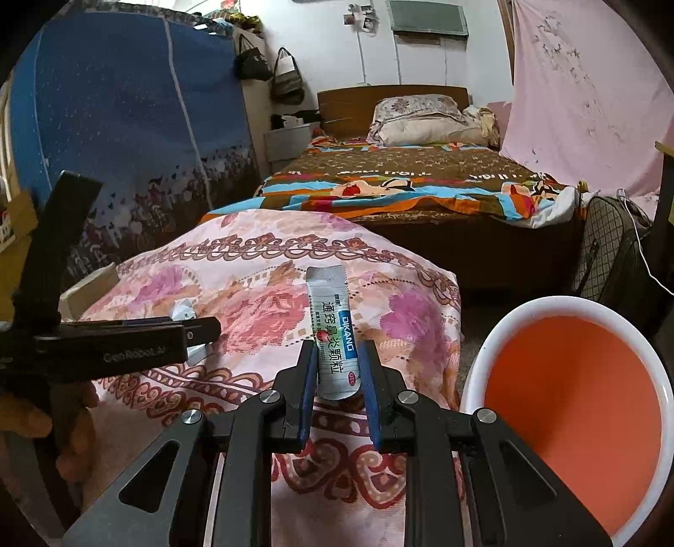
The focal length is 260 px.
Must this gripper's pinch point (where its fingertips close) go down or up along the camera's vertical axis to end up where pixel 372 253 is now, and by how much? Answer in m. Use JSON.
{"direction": "up", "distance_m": 0.062}

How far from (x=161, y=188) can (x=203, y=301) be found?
3.288 feet

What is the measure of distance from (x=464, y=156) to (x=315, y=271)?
145.5 cm

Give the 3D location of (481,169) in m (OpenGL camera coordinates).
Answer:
(0.655, 0.498, -0.946)

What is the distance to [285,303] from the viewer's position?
19.0cm

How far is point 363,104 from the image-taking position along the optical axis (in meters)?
1.943

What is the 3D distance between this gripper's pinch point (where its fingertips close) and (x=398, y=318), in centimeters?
5.3

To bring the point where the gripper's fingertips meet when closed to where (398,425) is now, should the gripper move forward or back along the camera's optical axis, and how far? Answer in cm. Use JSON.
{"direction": "back", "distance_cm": 6.0}

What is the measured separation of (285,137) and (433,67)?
61.33 inches

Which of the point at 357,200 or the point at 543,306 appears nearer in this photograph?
the point at 543,306

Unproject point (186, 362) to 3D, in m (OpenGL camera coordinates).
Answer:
(-0.105, -0.058, -0.156)

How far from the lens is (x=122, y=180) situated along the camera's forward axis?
0.673 m

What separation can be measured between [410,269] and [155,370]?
0.224m

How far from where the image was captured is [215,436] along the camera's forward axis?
62 mm

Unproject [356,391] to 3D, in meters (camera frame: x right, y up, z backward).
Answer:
(0.010, -0.050, -0.110)

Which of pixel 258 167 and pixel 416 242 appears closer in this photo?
pixel 416 242

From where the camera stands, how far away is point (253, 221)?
0.304 metres

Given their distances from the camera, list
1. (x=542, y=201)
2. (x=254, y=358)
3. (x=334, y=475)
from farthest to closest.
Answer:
(x=542, y=201) → (x=254, y=358) → (x=334, y=475)

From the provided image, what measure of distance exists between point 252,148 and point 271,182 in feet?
3.340

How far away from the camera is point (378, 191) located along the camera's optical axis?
77.8cm

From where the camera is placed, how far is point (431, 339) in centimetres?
16.5

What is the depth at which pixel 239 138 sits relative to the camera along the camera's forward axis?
58.59 inches

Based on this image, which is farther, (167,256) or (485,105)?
(485,105)

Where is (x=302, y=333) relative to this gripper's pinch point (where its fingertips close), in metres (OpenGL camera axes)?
(-0.021, 0.004, -0.029)

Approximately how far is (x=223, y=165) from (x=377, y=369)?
5.123ft

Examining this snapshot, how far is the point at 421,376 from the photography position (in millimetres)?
126

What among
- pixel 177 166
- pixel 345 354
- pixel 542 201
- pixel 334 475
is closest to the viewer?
pixel 334 475
